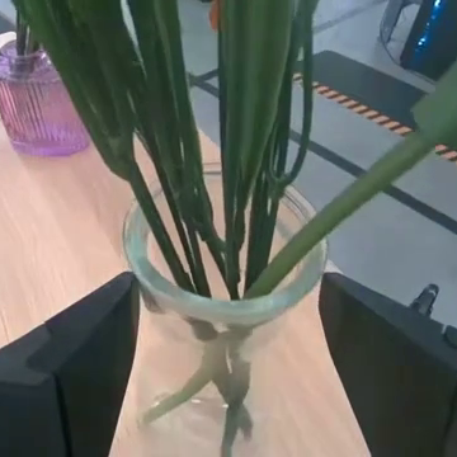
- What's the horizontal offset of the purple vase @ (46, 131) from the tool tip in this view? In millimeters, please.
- Maybe 125 mm to the left.
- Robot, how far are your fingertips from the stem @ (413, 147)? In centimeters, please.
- About 5.7 cm.
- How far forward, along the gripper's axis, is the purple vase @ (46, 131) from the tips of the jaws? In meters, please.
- It's 0.237 m.
